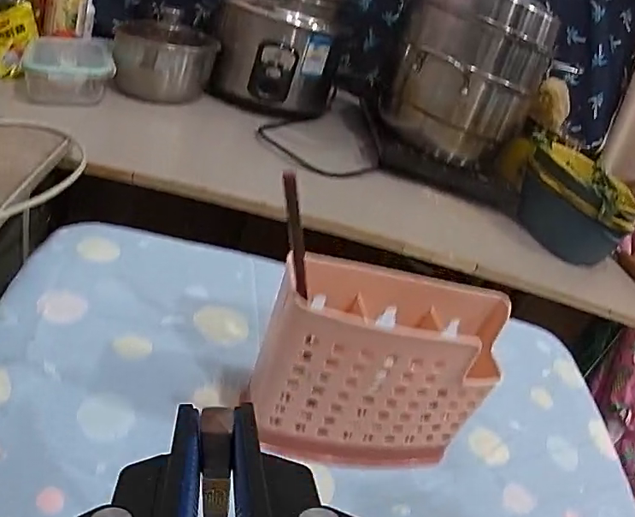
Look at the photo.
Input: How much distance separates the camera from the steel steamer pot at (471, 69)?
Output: 77.8 centimetres
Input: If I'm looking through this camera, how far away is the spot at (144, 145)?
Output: 68.8 centimetres
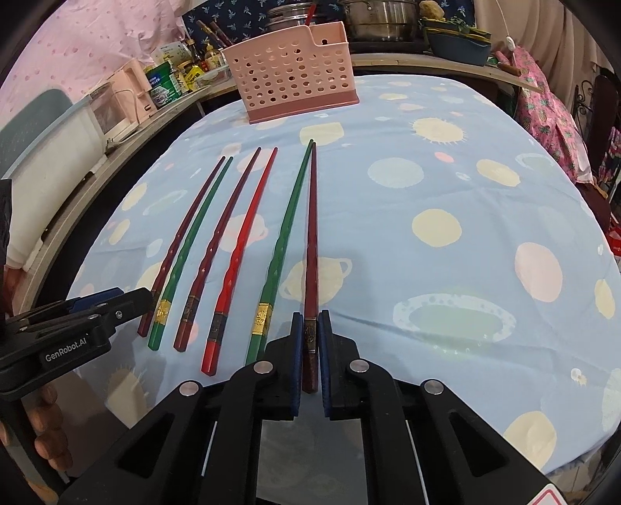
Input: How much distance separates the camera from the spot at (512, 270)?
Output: 11.5 centimetres
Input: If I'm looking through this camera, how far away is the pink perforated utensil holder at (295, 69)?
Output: 27.2 centimetres
